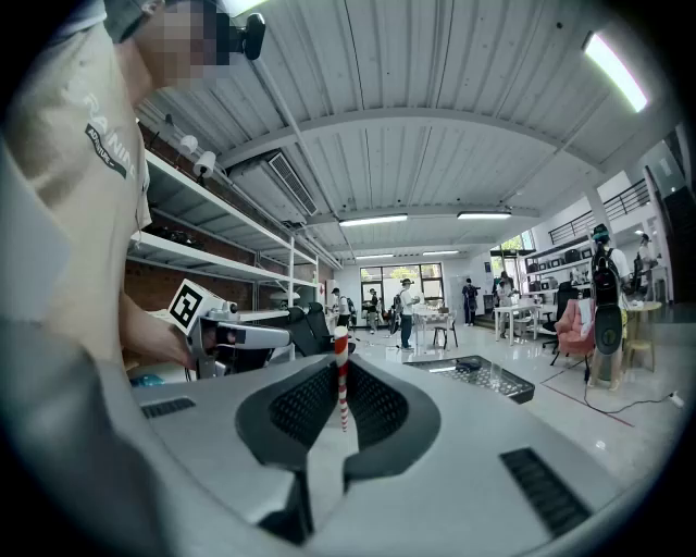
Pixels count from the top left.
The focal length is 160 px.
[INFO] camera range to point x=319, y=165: 7ft
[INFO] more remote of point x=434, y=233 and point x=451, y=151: point x=434, y=233
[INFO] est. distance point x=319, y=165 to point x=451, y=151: 6ft
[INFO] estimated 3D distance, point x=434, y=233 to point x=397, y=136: 11ft
